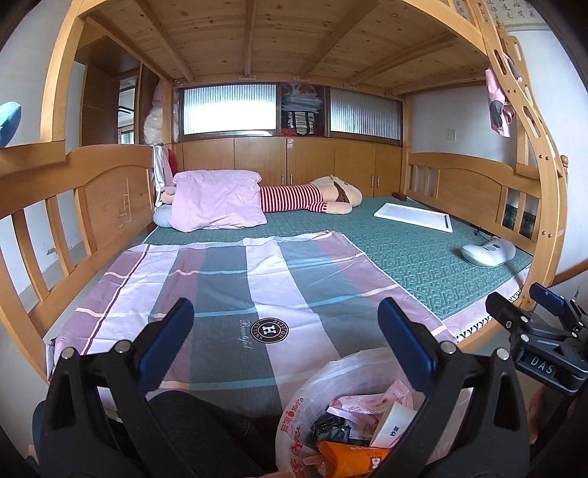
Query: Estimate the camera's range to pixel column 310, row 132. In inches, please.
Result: 66.9
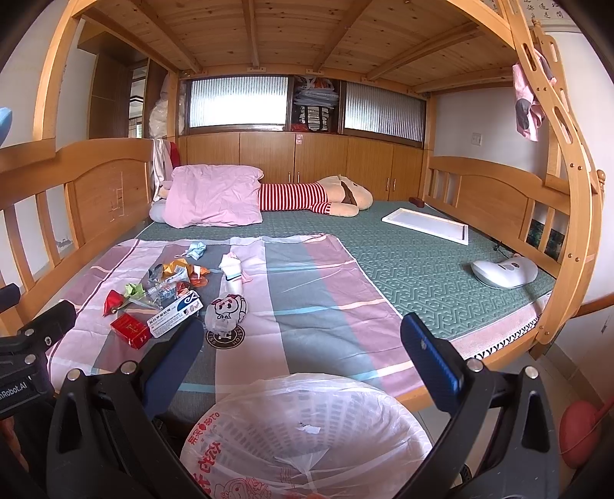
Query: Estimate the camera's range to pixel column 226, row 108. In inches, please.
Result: 54.6
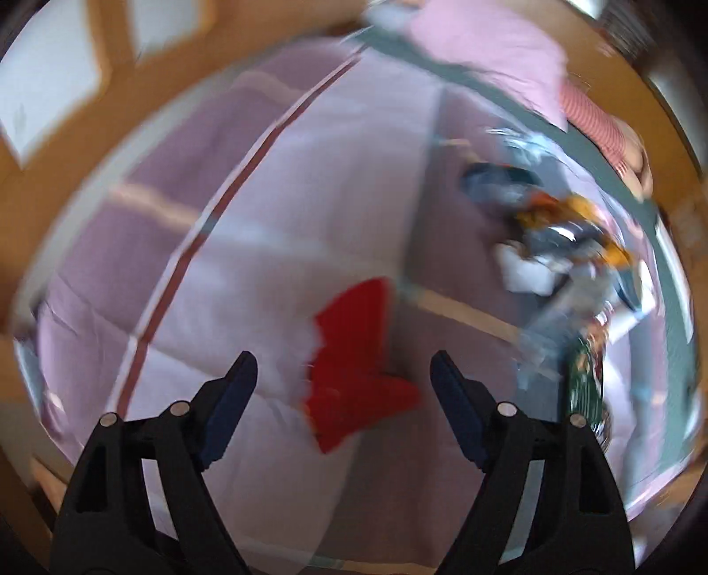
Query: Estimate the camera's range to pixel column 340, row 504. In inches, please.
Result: 5.0
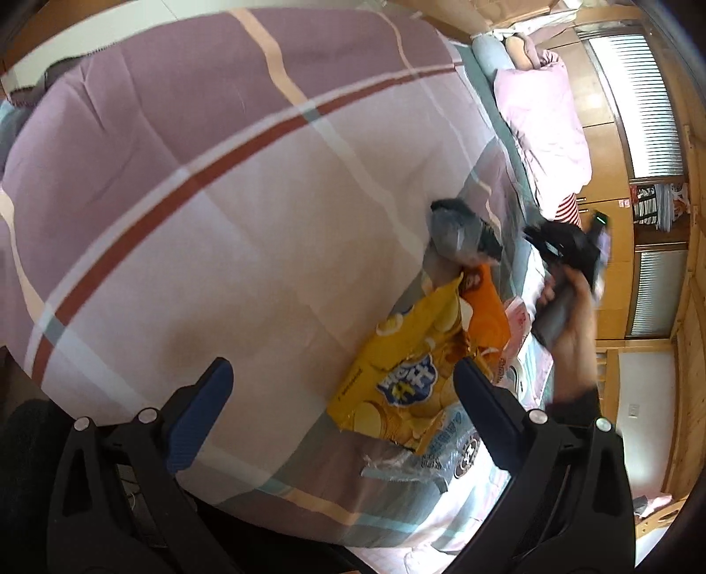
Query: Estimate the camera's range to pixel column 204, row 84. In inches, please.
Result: 4.3
